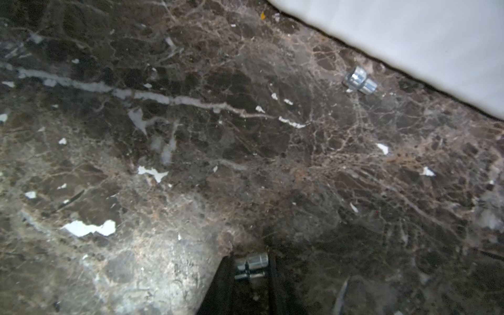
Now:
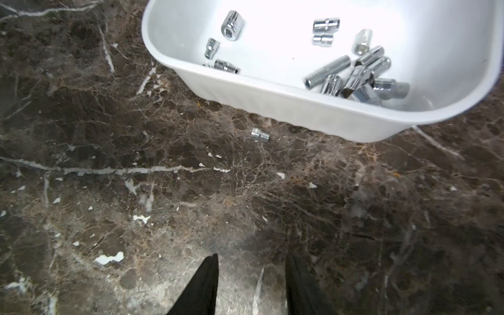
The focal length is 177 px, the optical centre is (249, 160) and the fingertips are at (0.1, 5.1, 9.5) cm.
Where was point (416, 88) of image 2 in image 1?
out of view
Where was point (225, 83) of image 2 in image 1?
out of view
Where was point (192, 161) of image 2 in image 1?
[245, 100]
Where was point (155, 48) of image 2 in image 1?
out of view
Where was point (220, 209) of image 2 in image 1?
[285, 182]
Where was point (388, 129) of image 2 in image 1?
out of view
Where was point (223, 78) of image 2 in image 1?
out of view
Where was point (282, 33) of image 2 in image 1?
out of view
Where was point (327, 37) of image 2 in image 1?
out of view
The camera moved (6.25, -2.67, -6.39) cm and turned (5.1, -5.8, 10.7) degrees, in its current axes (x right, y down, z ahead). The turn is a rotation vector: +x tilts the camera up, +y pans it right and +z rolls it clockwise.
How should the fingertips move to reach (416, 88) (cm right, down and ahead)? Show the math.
Same point in image 1: out of view, so can't triangulate
Depth ≈ 15.4 cm
Right of the camera ≈ 14.5 cm
Down from the camera ≈ -5.9 cm
From the fingertips = (right, down, depth) - fingertips = (14.5, -5.9, 15.4) - (0.1, 5.1, 9.5) = (14.4, -11.0, 5.9) cm
Is that point where the fingertips would close? no
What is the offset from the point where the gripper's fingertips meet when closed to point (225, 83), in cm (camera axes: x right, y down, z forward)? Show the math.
Same point in image 1: out of view, so can't triangulate
Depth ≈ 13.2 cm
Right of the camera ≈ -1.8 cm
Down from the camera ≈ -5.4 cm
From the fingertips = (right, down, depth) - fingertips = (-1.8, -5.4, 13.2) - (0.1, 5.1, 9.5) = (-1.9, -10.5, 3.7) cm
Is that point where the fingertips would close? no
